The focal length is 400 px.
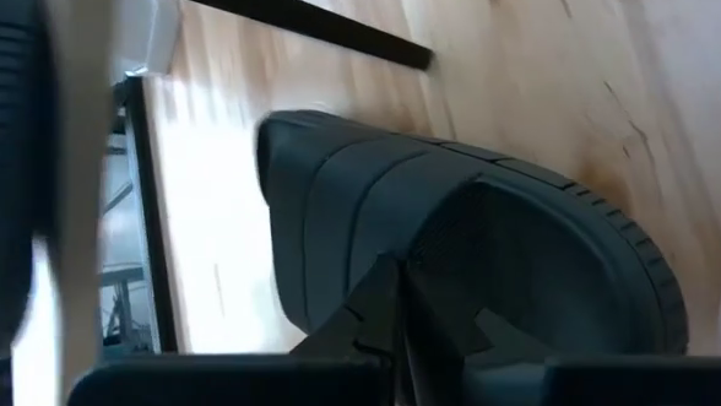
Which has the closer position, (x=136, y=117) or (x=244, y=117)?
(x=244, y=117)

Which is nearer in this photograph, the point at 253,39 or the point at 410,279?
the point at 410,279

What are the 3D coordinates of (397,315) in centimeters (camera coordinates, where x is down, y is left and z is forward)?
(2.1, -0.7, 7.2)

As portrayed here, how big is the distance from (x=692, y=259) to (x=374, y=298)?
0.391 feet

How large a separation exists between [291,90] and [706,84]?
232 millimetres

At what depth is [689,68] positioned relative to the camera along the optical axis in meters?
0.126

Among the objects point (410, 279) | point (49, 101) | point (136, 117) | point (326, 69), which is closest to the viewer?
point (410, 279)

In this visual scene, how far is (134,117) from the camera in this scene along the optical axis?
504mm

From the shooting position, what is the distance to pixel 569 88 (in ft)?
0.501

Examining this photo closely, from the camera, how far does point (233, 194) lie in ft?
1.163

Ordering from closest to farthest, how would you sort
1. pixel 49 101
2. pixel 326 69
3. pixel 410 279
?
pixel 410 279 → pixel 49 101 → pixel 326 69

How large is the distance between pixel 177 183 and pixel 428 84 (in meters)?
0.347

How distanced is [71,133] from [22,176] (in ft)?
0.053

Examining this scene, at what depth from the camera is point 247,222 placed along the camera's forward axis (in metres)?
0.340

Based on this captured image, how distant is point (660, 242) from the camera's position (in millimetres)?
134

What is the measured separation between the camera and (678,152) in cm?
12.9

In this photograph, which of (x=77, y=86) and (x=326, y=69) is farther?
(x=326, y=69)

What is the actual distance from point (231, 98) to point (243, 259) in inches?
5.54

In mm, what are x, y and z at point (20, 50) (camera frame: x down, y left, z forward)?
(-38, 86, 102)

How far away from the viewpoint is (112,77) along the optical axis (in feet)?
0.378

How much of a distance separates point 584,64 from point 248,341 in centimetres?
32.3

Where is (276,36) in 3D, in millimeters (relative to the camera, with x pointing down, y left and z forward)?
(-124, 62, 296)

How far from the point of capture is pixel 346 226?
0.131m
